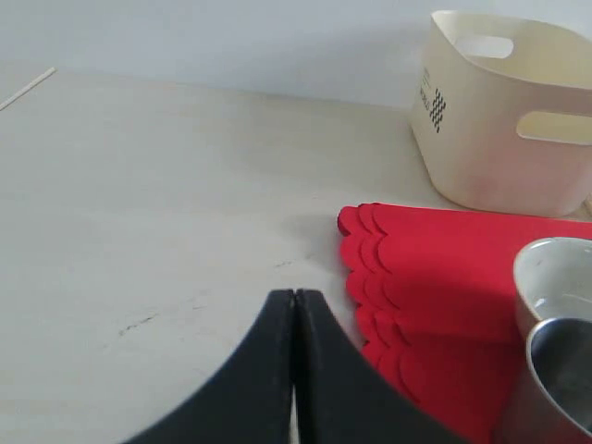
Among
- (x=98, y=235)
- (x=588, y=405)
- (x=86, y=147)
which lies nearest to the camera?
(x=588, y=405)

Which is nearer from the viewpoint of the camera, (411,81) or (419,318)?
(419,318)

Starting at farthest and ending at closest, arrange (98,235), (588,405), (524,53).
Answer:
1. (524,53)
2. (98,235)
3. (588,405)

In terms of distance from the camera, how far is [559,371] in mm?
267

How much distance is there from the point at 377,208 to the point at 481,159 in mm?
113

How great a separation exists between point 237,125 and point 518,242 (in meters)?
0.35

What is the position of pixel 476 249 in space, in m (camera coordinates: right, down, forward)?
(0.160, 0.042, 0.401)

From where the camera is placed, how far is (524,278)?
0.34 metres

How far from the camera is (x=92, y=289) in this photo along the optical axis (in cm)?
34.2

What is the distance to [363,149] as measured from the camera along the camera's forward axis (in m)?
0.56

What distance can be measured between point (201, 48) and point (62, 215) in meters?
0.33

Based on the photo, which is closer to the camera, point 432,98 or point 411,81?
point 432,98

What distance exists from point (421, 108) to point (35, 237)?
0.44 meters

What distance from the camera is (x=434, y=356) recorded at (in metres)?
0.31

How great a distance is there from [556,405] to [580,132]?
0.39 meters

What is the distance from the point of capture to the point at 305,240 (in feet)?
1.35

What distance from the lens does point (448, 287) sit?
0.36 meters

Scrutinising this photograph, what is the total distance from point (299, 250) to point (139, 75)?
418 millimetres

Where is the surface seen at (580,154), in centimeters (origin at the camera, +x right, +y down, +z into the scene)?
(25.9, -4.2, 41.6)

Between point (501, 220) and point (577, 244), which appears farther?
point (501, 220)

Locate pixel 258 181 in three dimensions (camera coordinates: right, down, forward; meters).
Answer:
(-0.038, -0.021, 0.479)

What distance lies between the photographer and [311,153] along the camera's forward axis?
1.772 ft

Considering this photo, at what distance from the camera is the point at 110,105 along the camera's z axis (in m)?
0.59
